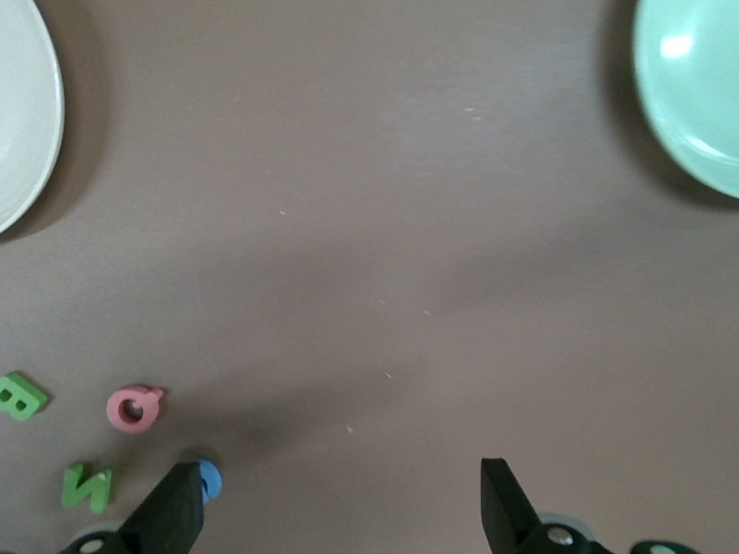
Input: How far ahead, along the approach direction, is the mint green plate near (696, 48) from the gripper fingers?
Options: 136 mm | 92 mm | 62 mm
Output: 136 mm
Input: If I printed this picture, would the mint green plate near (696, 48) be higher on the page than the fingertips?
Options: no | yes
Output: yes
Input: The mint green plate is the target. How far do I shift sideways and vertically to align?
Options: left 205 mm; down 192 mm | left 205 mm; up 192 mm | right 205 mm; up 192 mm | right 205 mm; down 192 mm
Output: right 205 mm; up 192 mm
